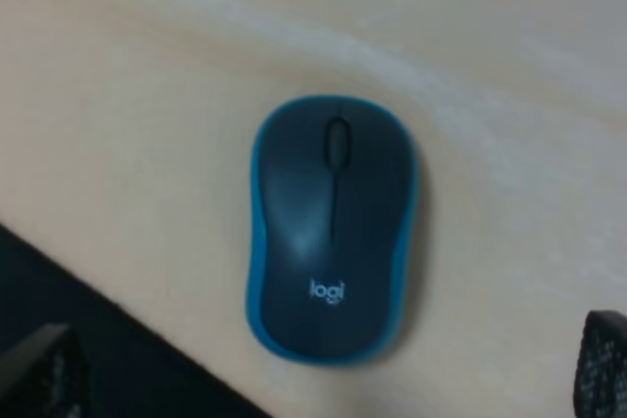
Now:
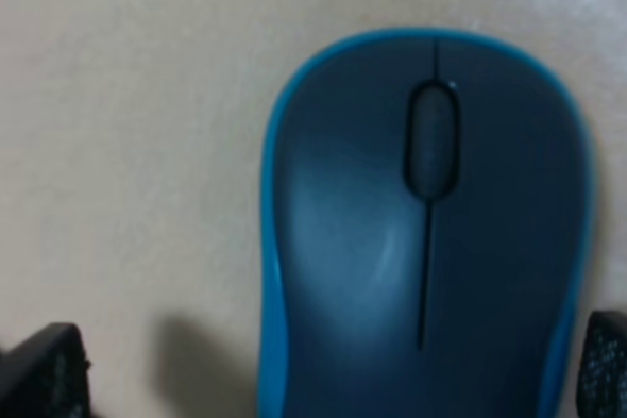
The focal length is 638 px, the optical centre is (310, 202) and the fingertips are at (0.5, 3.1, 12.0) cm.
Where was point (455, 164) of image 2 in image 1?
[346, 155]
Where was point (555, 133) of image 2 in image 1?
[394, 142]
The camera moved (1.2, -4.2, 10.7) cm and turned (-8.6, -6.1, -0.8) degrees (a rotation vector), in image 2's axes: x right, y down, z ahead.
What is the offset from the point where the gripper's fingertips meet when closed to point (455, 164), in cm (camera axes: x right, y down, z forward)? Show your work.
Match in image 1: (346, 155)
Lens distortion: small
With the camera's turn undone = (346, 155) rotated by (8.6, 6.1, 0.8) degrees = (418, 57)
Parallax in y = 57 - 164 = -107 px
Pixels from centre = 57 - 202 = -145 px
Depth = (focal length * move down - pixels from centre * move ahead) / parallax = (638 * (-4.2) - (-145) * 10.7) / (-107) = (-2679.6 - (-1551.5)) / (-107) = -1128.1 / (-107) = 10.5 cm
Right of the camera = (x - centre x) * depth / focal length = (455 - 310) * 10.5 / 638 = 2.4 cm
Down from the camera = (y - centre y) * depth / focal length = (164 - 202) * 10.5 / 638 = -0.6 cm
Offset = (right, down, depth) - fingertips = (2.4, -0.6, 10.5) - (0.5, 3.1, 12.0) = (1.9, -3.7, -1.5) cm
Between the fingers? no
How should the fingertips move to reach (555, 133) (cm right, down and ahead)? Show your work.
Match in image 1: (394, 142)
Lens distortion: small
With the camera's turn undone = (394, 142) rotated by (8.6, 6.1, 0.8) degrees = (469, 43)
Parallax in y = 43 - 133 = -90 px
Pixels from centre = 43 - 202 = -159 px
Depth = (focal length * move down - pixels from centre * move ahead) / parallax = (638 * (-4.2) - (-159) * 10.7) / (-90) = (-2679.6 - (-1701.3)) / (-90) = -978.3 / (-90) = 10.9 cm
Right of the camera = (x - centre x) * depth / focal length = (555 - 310) * 10.9 / 638 = 4.2 cm
Down from the camera = (y - centre y) * depth / focal length = (133 - 202) * 10.9 / 638 = -1.2 cm
Offset = (right, down, depth) - fingertips = (4.2, -1.2, 10.9) - (0.5, 3.1, 12.0) = (3.7, -4.3, -1.1) cm
Between the fingers? no
